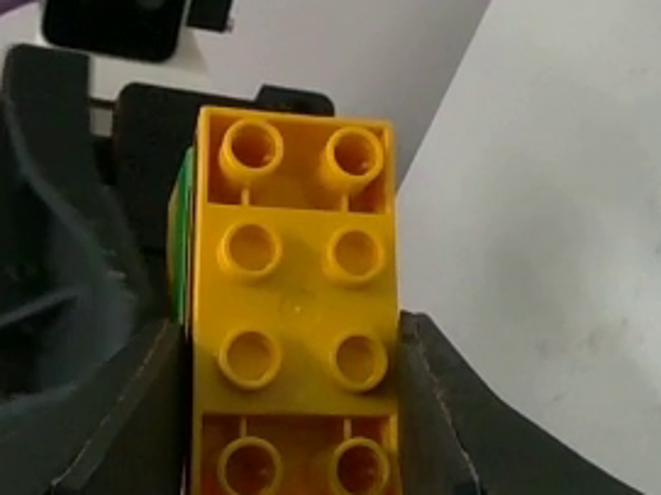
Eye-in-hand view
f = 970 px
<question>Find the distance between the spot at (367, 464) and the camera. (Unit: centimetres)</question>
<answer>14.5 cm</answer>
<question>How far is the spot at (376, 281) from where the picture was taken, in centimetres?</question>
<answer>14.6 cm</answer>
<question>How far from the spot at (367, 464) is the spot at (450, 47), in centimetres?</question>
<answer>57.9 cm</answer>
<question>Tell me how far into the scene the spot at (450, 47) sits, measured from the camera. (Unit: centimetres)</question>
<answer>69.0 cm</answer>
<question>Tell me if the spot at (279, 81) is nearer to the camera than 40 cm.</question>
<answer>no</answer>
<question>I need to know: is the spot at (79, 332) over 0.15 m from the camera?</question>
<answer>yes</answer>
